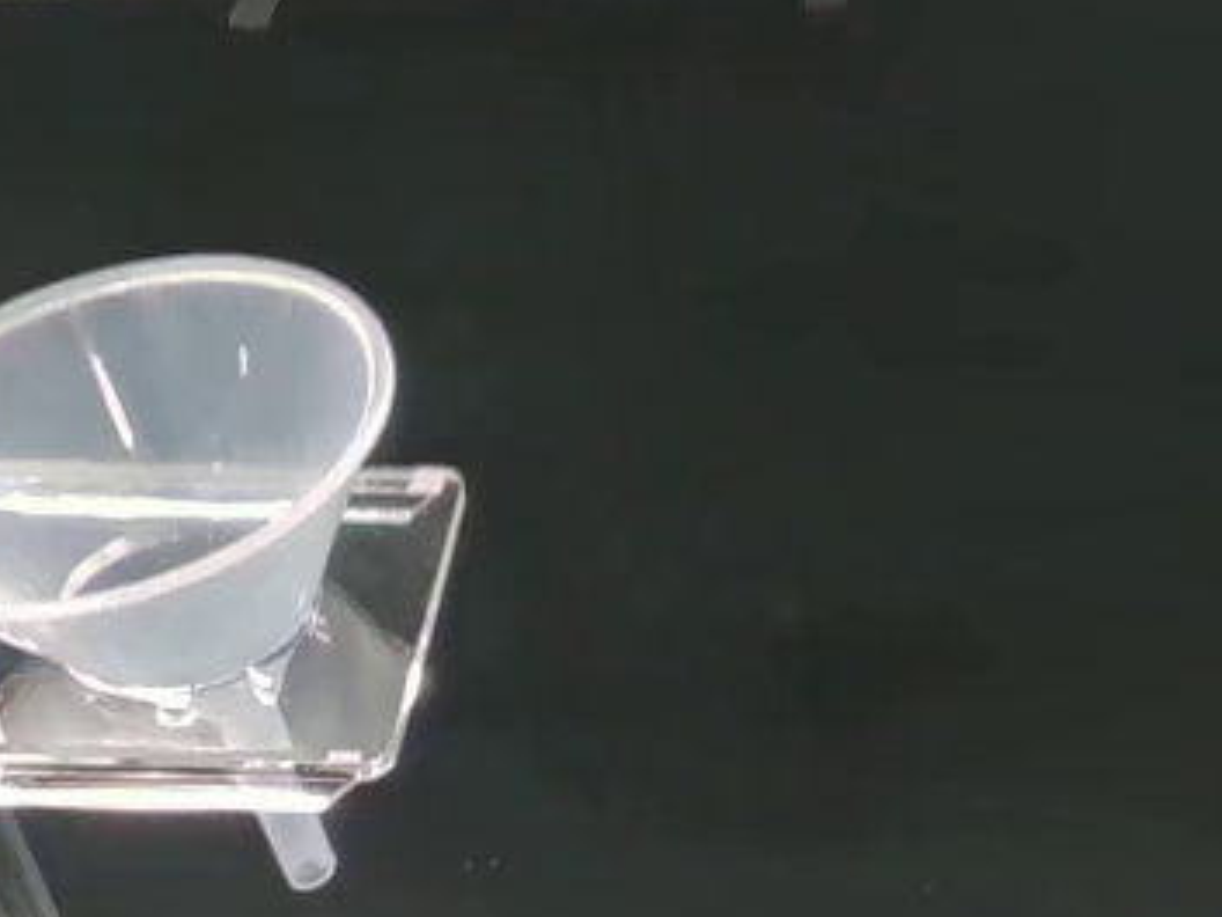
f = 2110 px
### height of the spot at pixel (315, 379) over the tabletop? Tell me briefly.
It's 8.3 in up.

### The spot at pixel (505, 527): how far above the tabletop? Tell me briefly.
Its height is 0.0 in.

